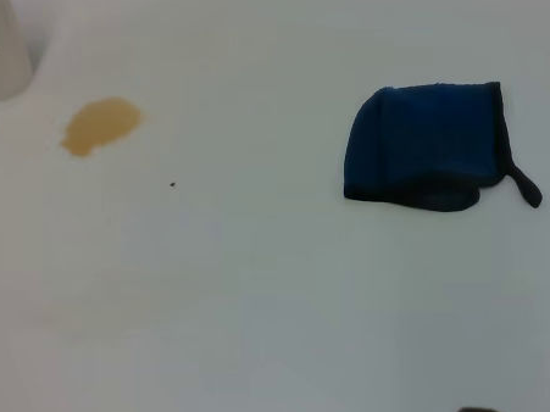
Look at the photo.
What size is the stain along its longest edge in cm? Round it.
Answer:
about 7 cm
what is distance of the rag to the camera
Answer in cm. Round it.
Answer:
about 60 cm
Q: distance between the stain at (101,123) and the rag at (428,149) in cm? Round it.
Answer:
about 28 cm
What's the camera's distance to the stain in cm? Round it.
Answer:
about 64 cm
